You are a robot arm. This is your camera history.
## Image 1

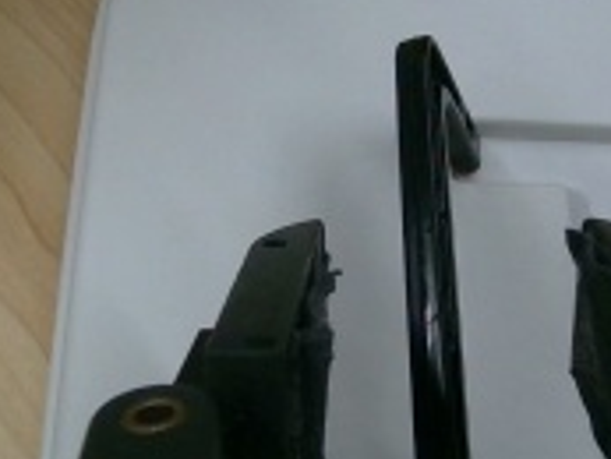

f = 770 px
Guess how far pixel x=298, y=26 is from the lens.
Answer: 0.189 m
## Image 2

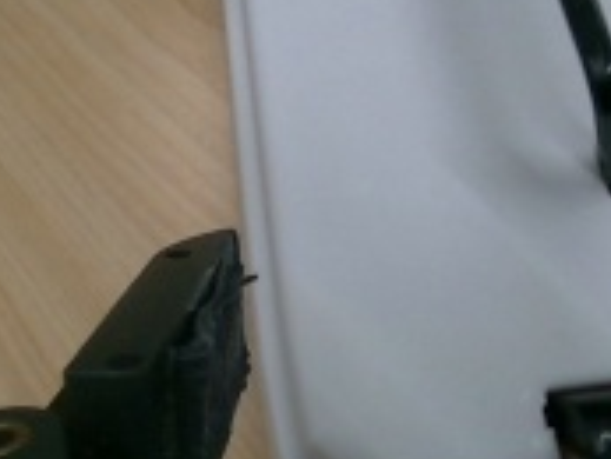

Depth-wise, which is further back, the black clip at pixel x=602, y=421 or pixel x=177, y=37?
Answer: pixel x=177, y=37
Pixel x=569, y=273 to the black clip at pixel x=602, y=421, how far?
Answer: 0.037 m
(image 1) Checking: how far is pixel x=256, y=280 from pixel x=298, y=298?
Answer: 0.007 m
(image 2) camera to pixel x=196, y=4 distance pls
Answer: 0.234 m
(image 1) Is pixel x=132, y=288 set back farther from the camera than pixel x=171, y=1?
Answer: no
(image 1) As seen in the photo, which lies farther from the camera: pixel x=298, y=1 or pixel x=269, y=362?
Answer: pixel x=298, y=1
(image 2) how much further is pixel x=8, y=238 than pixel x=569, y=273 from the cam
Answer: 0.028 m
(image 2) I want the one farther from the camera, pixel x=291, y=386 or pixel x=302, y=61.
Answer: pixel x=302, y=61
